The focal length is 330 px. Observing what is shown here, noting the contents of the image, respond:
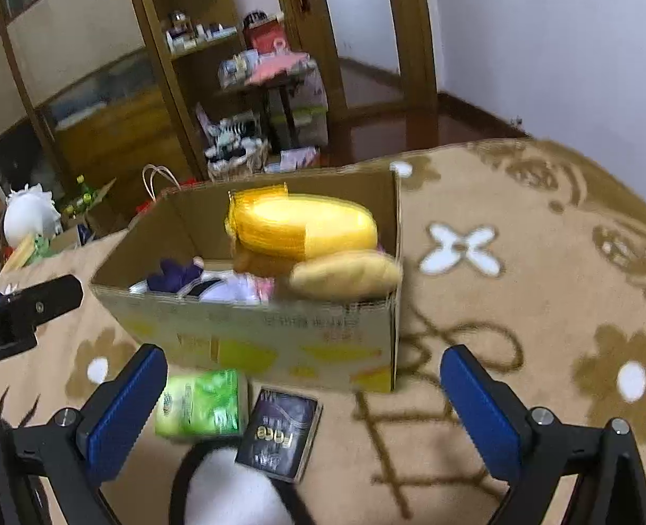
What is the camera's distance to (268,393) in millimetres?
229

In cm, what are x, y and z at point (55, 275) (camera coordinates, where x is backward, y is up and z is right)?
(-44.9, -2.8, -48.7)

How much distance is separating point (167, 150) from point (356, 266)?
1.467m

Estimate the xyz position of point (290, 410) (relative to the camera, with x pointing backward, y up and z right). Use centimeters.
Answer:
(-21.6, -10.6, -2.2)

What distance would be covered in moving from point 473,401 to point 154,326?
0.757 ft

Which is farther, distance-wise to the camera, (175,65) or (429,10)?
(429,10)

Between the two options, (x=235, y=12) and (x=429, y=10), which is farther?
(x=429, y=10)

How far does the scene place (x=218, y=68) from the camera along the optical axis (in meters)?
1.268

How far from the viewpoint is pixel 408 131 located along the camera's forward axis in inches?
68.67

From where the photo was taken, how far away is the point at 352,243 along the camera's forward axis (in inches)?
6.15

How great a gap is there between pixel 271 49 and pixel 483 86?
1.193 meters

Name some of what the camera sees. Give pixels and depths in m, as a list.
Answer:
- green tissue pack (200, 405): 0.219 m
- dark packet (282, 434): 0.204 m

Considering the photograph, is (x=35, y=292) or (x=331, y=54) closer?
(x=35, y=292)

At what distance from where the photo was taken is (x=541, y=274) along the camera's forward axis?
0.269 m

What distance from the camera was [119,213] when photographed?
117.3 centimetres

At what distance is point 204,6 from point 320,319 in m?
1.584

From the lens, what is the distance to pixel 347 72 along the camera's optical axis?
1.789m

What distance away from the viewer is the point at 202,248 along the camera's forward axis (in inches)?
14.56
